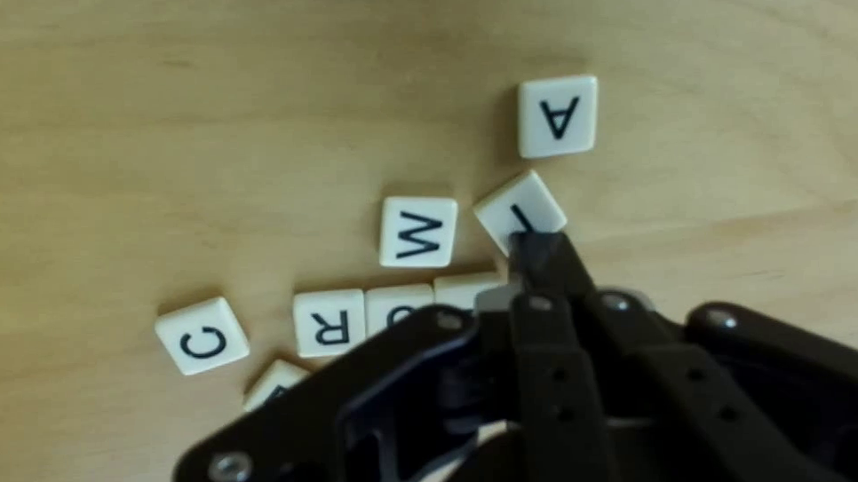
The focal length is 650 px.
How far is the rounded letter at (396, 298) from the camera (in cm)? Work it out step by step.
Actual span ≈ 1.8 cm
Opposite edges: (366, 315), (427, 283)
Span in pixels = √((427 − 366)² + (315 − 283)²) = 69 px
Depth = focal length × actual span / span in pixels = 650 × 1.8 / 69 = 17.0 cm
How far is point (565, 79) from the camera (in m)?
0.154
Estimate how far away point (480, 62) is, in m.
0.150
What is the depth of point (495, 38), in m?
0.148
